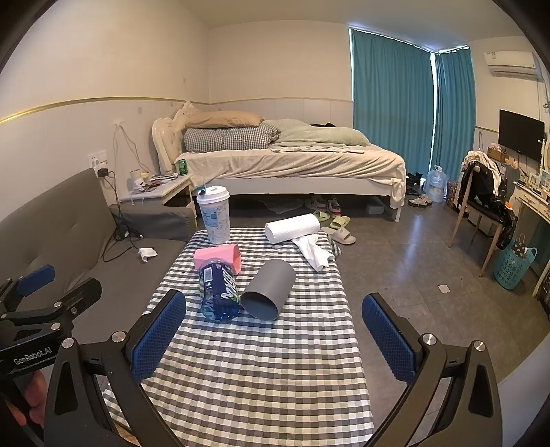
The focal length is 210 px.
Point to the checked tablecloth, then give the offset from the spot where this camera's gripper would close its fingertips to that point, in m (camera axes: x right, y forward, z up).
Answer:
(254, 371), offset (-0.031, 0.133, -0.171)

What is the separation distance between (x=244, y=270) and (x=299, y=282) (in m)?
0.13

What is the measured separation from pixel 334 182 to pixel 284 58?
2256 millimetres

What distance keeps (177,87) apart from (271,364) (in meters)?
2.52

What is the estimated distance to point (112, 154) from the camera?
1.05 meters

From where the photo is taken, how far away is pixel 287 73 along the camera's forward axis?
2.46 metres

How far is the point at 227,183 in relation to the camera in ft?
5.55

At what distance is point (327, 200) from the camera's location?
1.94 m

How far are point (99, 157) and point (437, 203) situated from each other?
11.505 feet

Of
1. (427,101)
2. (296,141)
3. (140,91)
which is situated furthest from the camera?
(427,101)

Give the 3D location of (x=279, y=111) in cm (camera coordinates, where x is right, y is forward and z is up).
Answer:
(7.2, 273.8, 172.7)

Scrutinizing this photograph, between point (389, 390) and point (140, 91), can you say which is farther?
point (140, 91)

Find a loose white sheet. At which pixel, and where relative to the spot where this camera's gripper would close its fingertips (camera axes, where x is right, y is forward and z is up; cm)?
(314, 253), offset (9.1, 35.1, -1.6)

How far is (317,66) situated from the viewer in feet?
7.78

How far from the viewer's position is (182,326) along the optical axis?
1.089ft

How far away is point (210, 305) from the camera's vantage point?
0.32m

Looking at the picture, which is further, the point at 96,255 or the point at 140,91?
the point at 140,91

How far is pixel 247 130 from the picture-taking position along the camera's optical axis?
1715 millimetres

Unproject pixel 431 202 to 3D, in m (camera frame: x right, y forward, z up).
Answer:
(1.979, 2.123, 0.356)
